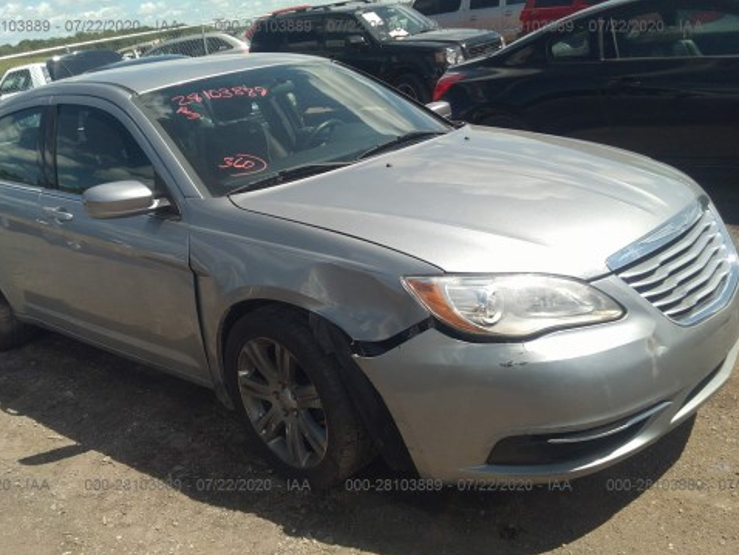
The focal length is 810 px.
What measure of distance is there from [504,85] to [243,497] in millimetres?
4807

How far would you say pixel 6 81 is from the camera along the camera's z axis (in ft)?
60.1

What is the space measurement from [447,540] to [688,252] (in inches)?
54.1

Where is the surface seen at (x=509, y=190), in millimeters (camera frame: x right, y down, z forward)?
(542, -335, 3183)

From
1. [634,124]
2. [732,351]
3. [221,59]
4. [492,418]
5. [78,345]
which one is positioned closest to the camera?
[492,418]

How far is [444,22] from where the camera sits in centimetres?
1911

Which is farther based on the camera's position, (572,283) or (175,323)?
(175,323)

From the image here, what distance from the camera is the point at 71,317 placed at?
169 inches

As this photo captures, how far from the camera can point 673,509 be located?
9.66 feet

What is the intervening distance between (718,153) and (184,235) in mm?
4223

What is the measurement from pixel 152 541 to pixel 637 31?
5268mm

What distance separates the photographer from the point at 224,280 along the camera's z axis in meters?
3.21

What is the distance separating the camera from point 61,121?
166 inches

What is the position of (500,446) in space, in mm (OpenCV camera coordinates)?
(428, 553, 2668)

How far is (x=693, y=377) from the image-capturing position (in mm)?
2833

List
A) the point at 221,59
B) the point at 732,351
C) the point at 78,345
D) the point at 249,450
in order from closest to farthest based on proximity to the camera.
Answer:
the point at 732,351
the point at 249,450
the point at 221,59
the point at 78,345

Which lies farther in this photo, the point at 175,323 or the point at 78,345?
the point at 78,345

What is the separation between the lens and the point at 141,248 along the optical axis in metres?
3.58

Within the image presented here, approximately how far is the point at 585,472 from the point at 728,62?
4.26m

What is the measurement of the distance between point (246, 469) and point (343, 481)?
1.67 ft

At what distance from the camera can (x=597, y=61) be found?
655cm

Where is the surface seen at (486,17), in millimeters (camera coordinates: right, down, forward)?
(2632, -5875, 18633)

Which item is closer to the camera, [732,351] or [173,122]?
[732,351]
